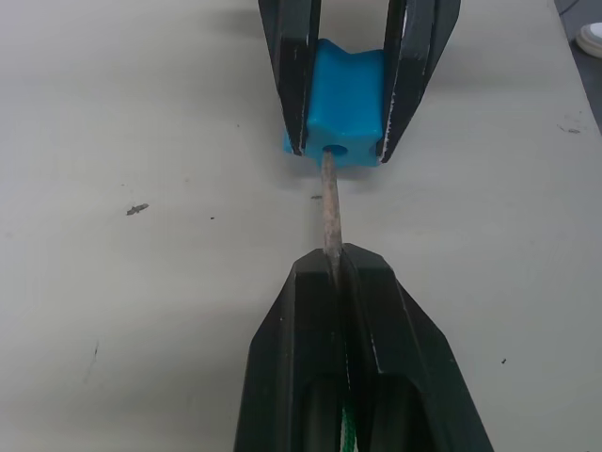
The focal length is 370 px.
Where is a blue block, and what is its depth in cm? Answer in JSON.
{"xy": [345, 99], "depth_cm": 10.3}
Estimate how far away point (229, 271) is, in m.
0.11
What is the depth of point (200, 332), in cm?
10.4
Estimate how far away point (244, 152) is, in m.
0.13
